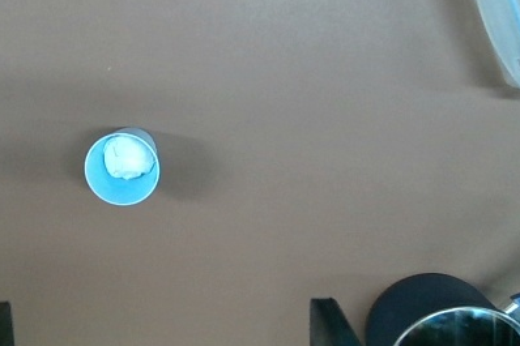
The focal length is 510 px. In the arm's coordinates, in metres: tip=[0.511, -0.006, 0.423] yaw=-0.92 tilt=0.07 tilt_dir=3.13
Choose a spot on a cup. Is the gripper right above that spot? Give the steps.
Cup: at (119, 191)
Spot straight below the gripper: (199, 110)
Offset right in the picture ≈ -0.088 m
Offset up in the picture ≈ -0.084 m
Picture right, in the arm's axes = (cos(yaw), sin(yaw)) = (cos(-0.92), sin(-0.92)) = (0.606, -0.796)
Picture up, in the arm's axes = (-sin(yaw), cos(yaw)) = (0.796, 0.606)
Move = offset right · picture right + offset up · picture up = -0.088 · (0.606, -0.796) + (-0.084) · (0.796, 0.606) = (-0.120, 0.019) m
Target = tip + move = (0.511, -0.006) + (-0.120, 0.019) = (0.391, 0.013) m
Distance to move = √((-0.120)² + 0.019²) = 0.121 m
Lined up (within 0.02 m)? 0.121 ≥ 0.02, so no
